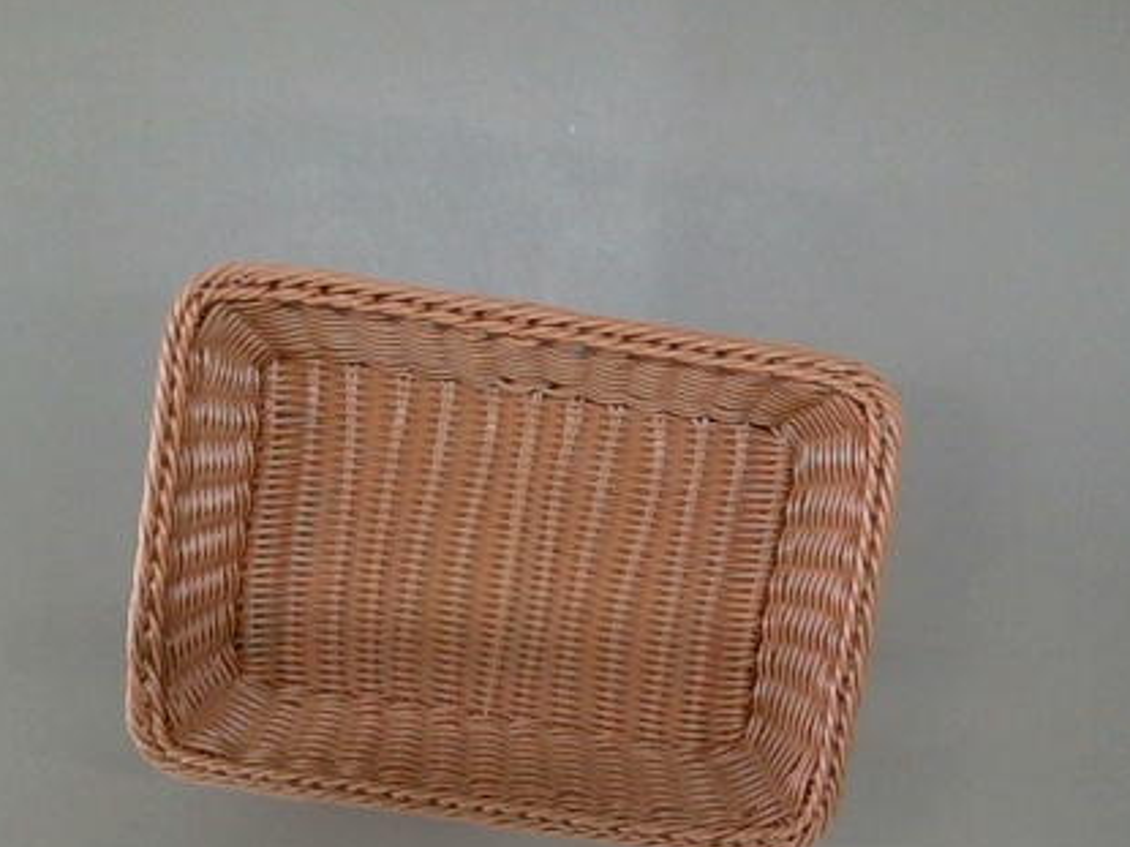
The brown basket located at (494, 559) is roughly 0.341 m across.
